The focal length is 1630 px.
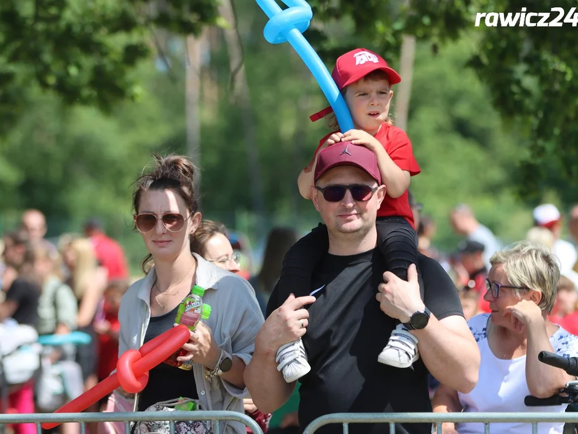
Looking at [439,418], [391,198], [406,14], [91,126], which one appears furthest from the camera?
[91,126]

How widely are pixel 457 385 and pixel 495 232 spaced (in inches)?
2083

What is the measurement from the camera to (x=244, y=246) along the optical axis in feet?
110

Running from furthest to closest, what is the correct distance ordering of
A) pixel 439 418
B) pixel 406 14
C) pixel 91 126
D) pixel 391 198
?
pixel 91 126
pixel 406 14
pixel 391 198
pixel 439 418

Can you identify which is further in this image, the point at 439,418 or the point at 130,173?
the point at 130,173

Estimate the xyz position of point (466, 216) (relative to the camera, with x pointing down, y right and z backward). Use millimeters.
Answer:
(-11, 2213, -20241)

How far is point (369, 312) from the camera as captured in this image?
6.70 m

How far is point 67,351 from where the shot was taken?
17.3m

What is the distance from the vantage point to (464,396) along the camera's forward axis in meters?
8.04

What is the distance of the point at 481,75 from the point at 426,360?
768cm

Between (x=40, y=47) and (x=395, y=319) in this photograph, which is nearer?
(x=395, y=319)

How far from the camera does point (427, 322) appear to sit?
20.3 ft

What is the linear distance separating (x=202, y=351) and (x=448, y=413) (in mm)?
1237

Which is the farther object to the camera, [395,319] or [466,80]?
[466,80]

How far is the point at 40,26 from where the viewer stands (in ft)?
49.6

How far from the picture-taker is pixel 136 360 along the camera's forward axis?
6.70m

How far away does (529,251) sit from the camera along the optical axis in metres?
8.08

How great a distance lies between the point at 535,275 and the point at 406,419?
197cm

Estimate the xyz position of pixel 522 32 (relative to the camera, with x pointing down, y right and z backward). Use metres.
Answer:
(-1.39, 1.77, -12.31)

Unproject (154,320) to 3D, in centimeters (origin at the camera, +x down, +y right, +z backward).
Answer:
(48, -63, -762)

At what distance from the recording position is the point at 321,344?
6656mm

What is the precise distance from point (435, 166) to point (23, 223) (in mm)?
51309

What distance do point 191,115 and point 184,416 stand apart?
72044 millimetres
